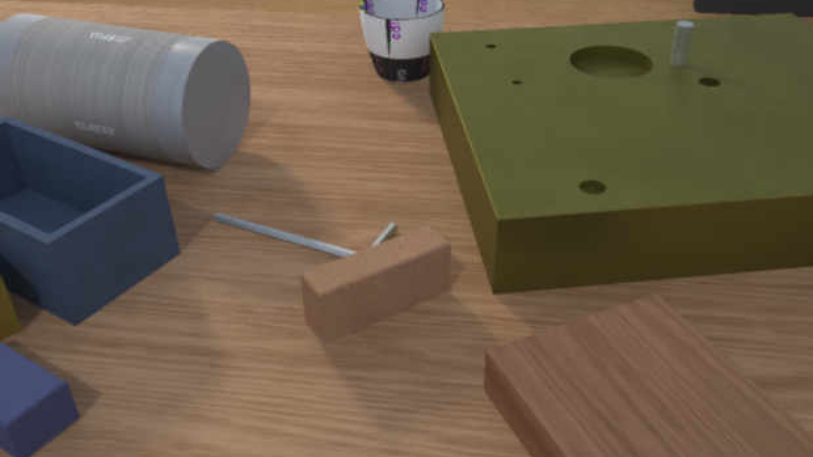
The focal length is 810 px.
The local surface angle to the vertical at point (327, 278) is 90°.
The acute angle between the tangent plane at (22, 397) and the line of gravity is 90°.
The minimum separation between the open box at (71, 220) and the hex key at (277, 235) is 24 millimetres.
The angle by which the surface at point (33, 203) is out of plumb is 90°.
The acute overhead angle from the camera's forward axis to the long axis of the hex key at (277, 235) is 64°.
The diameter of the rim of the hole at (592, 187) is 10 millimetres.
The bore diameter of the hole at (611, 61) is 41 millimetres.
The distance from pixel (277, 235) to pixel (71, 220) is 90 millimetres.
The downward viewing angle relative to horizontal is 35°.
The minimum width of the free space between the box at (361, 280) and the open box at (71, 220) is 71 millimetres.
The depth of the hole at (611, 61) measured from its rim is 7 millimetres.
